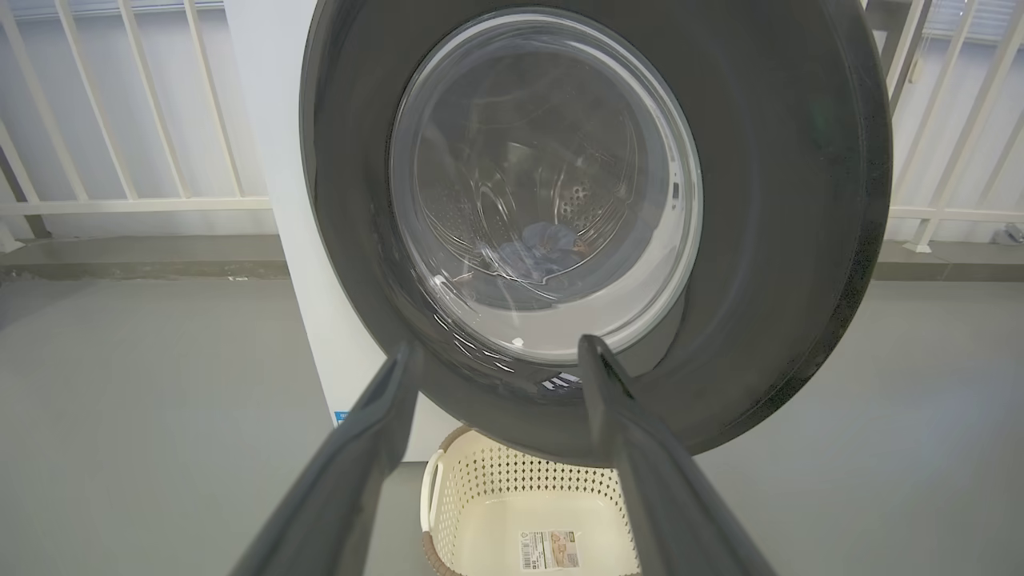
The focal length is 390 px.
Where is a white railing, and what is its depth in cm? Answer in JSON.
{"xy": [86, 205], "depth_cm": 116.4}
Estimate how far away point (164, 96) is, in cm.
101.6
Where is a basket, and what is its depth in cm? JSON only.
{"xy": [524, 514], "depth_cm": 56.1}
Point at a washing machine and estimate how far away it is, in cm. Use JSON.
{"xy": [478, 101], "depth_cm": 41.5}
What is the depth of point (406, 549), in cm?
52.3
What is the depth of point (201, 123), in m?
1.051
